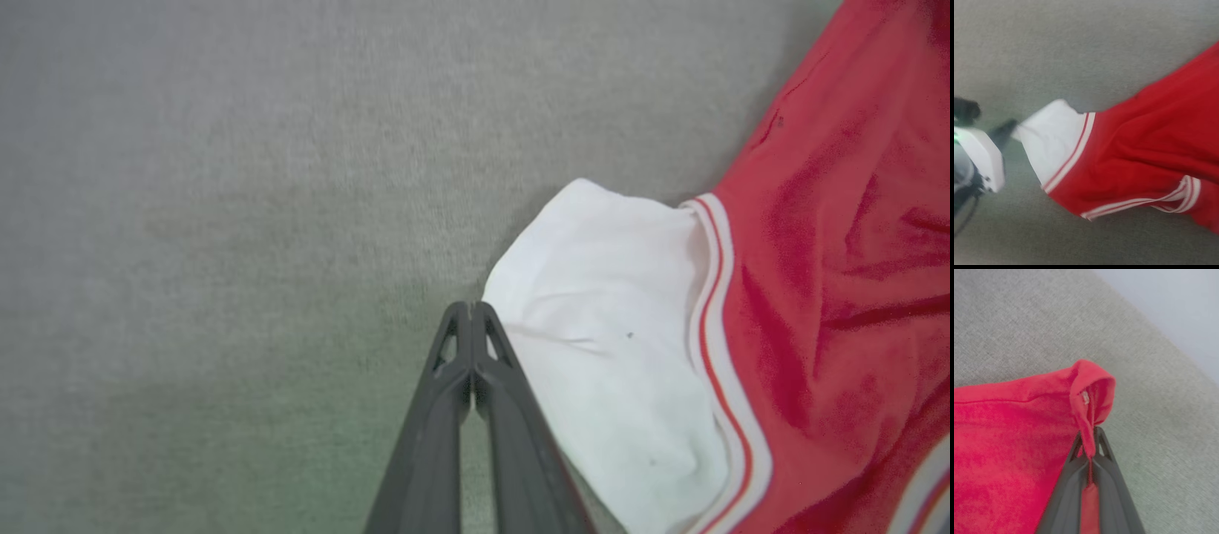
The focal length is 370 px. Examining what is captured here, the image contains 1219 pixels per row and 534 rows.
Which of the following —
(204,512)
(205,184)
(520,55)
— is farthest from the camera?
(520,55)

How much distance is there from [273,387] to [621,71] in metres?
0.223

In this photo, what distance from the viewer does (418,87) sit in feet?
0.597

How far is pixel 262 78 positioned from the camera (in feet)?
0.588

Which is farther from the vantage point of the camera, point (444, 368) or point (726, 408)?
point (726, 408)

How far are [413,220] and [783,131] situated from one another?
0.191 meters

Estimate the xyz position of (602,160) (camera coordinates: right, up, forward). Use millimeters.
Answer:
(62, 46, 174)

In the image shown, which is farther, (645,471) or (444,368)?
(645,471)

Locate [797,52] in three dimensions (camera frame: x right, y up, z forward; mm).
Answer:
(199, 125, 213)

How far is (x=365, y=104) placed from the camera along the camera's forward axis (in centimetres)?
17.7

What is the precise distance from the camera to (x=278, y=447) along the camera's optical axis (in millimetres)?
129

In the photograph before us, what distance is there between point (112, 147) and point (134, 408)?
11.9cm

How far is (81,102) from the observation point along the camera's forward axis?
17.1 cm

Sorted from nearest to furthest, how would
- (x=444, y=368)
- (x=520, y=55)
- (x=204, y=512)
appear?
(x=444, y=368) < (x=204, y=512) < (x=520, y=55)

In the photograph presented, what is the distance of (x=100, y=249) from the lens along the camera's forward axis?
14.5cm

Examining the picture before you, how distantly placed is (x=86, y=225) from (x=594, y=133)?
9.13 inches

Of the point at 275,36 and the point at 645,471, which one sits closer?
the point at 645,471

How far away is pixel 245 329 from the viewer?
139mm

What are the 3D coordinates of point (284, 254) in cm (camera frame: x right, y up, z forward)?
(-7.7, 0.1, 14.9)

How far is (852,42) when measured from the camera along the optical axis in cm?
19.3

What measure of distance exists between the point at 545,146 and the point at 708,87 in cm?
10.2

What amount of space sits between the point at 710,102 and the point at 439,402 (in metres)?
0.212

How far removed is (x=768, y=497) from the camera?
0.128 meters
